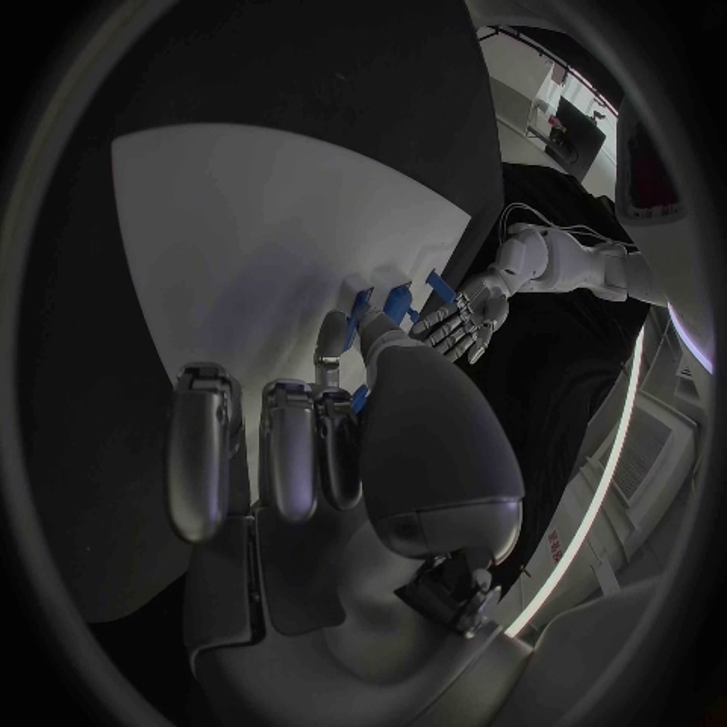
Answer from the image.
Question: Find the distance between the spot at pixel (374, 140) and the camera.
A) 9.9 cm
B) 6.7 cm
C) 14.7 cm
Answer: A

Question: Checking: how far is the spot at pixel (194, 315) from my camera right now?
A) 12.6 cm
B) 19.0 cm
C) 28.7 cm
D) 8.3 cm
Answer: D

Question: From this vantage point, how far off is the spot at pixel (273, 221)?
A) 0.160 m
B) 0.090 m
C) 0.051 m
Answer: B

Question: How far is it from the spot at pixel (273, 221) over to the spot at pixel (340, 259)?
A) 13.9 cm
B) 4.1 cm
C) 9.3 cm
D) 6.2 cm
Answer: D

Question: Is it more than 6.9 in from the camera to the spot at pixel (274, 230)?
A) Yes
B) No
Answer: B

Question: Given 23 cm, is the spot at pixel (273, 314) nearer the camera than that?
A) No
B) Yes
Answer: B

